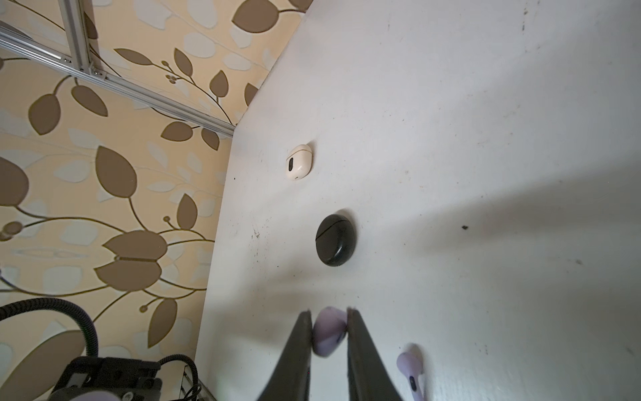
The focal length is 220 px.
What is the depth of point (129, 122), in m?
0.70
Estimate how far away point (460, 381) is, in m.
0.13
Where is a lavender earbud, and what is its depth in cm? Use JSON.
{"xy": [330, 335], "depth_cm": 9.0}
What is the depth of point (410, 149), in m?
0.20
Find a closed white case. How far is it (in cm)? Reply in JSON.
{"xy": [299, 161], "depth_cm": 31.4}
